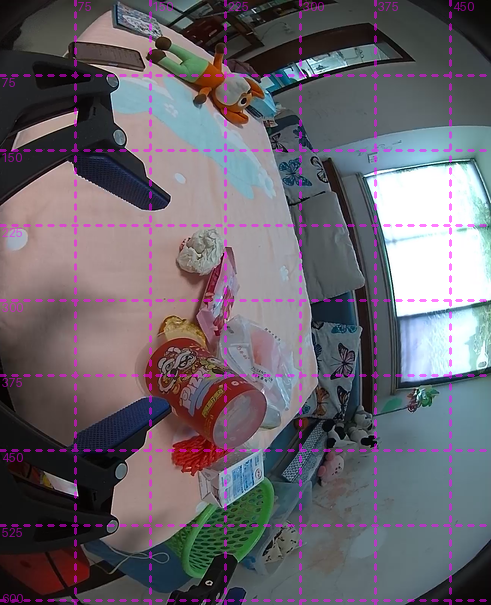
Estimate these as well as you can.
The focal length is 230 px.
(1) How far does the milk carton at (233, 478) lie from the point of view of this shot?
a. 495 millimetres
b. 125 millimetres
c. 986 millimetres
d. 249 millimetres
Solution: d
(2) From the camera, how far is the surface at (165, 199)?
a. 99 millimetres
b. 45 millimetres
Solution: a
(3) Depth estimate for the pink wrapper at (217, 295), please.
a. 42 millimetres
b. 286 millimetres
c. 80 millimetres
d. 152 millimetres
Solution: b
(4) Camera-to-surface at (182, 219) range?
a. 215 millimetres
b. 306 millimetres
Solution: b
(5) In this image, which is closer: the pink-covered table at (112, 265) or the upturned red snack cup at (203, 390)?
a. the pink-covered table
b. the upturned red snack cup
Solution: b
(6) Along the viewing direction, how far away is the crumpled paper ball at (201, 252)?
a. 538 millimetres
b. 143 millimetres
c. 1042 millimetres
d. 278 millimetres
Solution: d
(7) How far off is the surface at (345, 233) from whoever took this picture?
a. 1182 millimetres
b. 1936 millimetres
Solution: a
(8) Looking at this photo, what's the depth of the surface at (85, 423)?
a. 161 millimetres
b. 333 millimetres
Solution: a
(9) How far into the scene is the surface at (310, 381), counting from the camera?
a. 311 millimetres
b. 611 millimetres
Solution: b
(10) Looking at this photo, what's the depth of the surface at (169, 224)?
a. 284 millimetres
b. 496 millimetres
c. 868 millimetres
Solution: a
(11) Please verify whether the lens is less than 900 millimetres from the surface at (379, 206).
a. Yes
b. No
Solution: b
